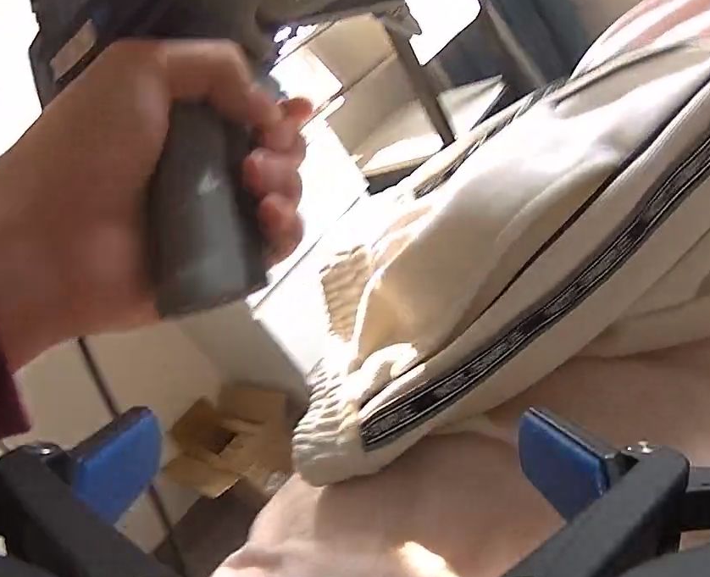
Depth order question: does the point at (x=429, y=329) come after the point at (x=219, y=119) going away from the camera? Yes or no? yes
Is the point at (x=270, y=557) in front of the point at (x=307, y=324), as seen from the camera? Yes or no? yes
Compare the point at (x=189, y=164) with the point at (x=336, y=108): which one is closer to the camera? Reply in plain English. Of the point at (x=189, y=164) and the point at (x=336, y=108), the one in front from the camera's view is the point at (x=189, y=164).
Let me know whether the point at (x=490, y=175) is farther from the camera than 0.42 metres. Yes or no? no
Distance between the point at (x=490, y=175) and the point at (x=189, y=164) please
(in meters) Reply in plain English. Between the point at (x=490, y=175) and the point at (x=189, y=164), the distance is 0.138 metres.
